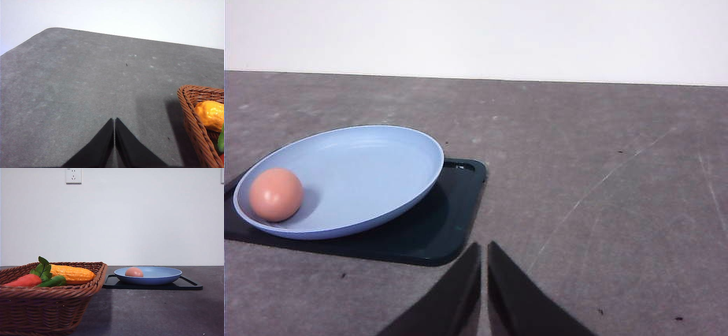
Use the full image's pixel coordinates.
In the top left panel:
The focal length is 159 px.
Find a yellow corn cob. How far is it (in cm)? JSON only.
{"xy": [209, 114], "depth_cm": 25.0}
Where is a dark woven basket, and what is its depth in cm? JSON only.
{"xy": [196, 122], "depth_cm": 21.3}
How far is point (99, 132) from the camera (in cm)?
10.1
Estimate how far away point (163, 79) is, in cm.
43.6
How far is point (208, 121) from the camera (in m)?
0.25
